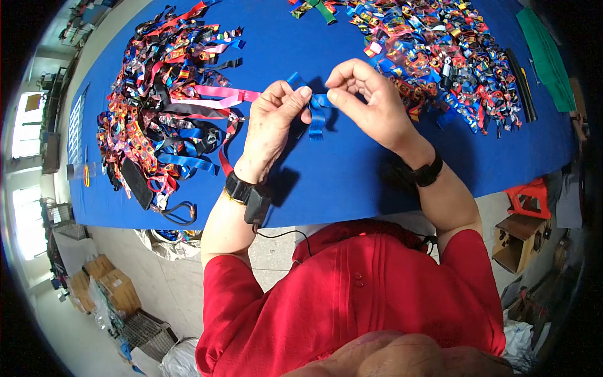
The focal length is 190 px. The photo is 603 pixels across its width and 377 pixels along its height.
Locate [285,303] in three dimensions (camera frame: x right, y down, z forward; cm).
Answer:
(-1.8, 15.8, 21.9)

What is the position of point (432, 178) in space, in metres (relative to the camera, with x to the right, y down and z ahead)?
(0.193, -0.008, 0.233)

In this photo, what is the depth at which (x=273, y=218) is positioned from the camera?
1.193 ft

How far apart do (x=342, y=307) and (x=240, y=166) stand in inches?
9.36

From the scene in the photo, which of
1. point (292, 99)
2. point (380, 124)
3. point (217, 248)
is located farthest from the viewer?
point (217, 248)

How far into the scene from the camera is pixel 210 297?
24.5 cm

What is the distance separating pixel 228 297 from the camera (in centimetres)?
23.7

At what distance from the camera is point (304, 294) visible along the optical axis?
0.734 feet

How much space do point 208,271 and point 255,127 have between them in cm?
26.4

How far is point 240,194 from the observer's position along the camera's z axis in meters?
0.29

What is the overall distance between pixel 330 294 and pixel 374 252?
9.6 cm

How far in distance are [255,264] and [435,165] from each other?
1273 millimetres

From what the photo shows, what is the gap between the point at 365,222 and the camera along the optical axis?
433 millimetres

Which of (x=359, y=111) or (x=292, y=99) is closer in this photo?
(x=359, y=111)

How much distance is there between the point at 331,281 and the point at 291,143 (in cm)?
23.6

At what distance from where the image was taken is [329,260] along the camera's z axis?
10.45 inches

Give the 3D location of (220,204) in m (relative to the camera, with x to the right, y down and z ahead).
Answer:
(-0.131, 0.034, 0.304)

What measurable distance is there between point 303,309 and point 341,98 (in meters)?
0.26

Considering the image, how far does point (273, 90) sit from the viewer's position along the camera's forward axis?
0.25 metres

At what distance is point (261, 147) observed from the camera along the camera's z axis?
0.831ft

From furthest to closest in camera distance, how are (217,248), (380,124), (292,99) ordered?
1. (217,248)
2. (292,99)
3. (380,124)

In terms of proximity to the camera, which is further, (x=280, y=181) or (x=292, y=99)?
(x=280, y=181)
